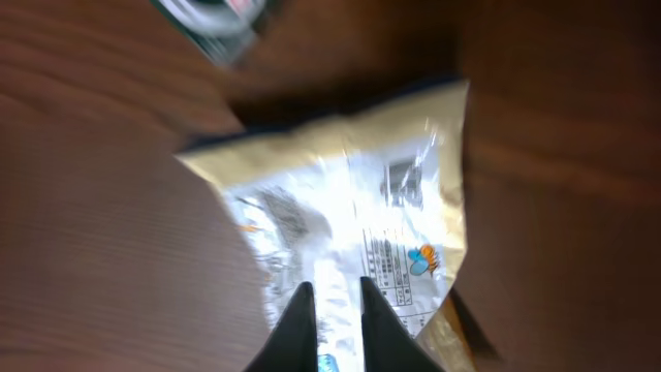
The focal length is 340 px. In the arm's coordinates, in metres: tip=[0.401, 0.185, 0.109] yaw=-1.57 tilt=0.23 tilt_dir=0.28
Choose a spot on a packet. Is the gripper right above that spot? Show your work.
Packet: at (338, 190)
Going straight down, the gripper lands at: (339, 210)
Offset right in the picture ≈ 0.000 m
Offset up in the picture ≈ 0.012 m
Picture right, in the arm's axes = (cos(yaw), sin(yaw)) = (cos(-1.57), sin(-1.57)) = (0.001, -1.000)
Picture up, in the arm's axes = (-sin(yaw), cos(yaw)) = (1.000, 0.001)
Move = offset right × picture right + offset up × picture up = 0.000 × (0.001, -1.000) + 0.012 × (1.000, 0.001) = (0.012, 0.000) m
New position = tip + move = (0.401, 0.185) + (0.012, 0.000) = (0.413, 0.185) m
Length of the move = √(0.012² + 0.000²) = 0.012 m
Lined up (within 0.02 m)? 0.012 < 0.02, so yes
